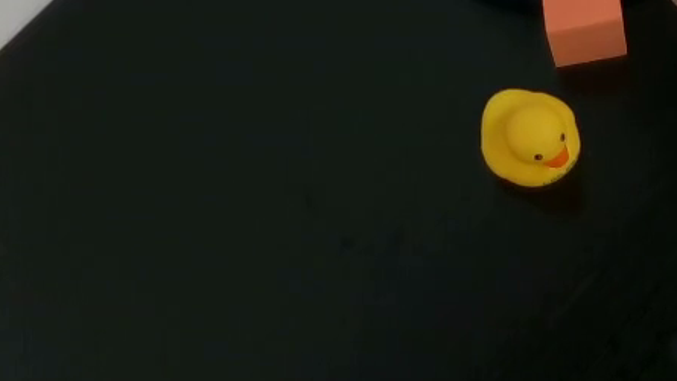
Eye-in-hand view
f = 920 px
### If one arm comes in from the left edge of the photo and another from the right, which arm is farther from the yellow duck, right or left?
Left.

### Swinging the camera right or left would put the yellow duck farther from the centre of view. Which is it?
Left.

